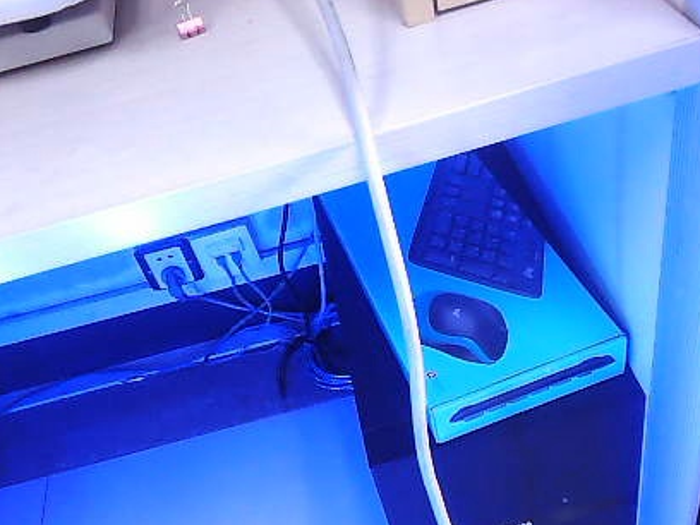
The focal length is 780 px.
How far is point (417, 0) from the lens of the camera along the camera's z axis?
412 millimetres

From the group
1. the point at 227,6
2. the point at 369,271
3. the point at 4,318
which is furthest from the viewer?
the point at 4,318

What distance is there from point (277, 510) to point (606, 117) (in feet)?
2.548

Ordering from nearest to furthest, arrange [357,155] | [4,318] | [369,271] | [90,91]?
[357,155], [90,91], [369,271], [4,318]

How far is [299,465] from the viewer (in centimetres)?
113.7

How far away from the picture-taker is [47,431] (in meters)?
1.276

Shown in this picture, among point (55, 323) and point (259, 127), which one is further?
point (55, 323)

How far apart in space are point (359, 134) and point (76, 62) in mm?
205

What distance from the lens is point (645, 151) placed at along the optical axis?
46.9 centimetres

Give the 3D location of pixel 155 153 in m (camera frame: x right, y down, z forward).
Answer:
(-0.095, -0.053, 0.382)

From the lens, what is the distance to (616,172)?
1.699 ft

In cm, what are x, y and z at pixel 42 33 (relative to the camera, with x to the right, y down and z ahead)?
(-17.5, -13.0, 44.8)

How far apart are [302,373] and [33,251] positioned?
91.8 cm

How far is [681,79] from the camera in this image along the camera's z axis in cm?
37.4

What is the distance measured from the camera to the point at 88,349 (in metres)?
1.311

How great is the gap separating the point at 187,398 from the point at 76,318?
22.4 cm

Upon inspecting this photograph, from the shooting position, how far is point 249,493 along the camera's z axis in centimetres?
111.9

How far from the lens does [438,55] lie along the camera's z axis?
395mm

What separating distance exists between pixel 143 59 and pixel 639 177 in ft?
1.008

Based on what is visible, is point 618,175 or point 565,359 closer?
point 618,175

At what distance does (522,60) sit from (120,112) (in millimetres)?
208

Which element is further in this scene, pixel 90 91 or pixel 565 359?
pixel 565 359

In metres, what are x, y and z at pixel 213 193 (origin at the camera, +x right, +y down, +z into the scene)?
(-0.063, -0.032, 0.362)
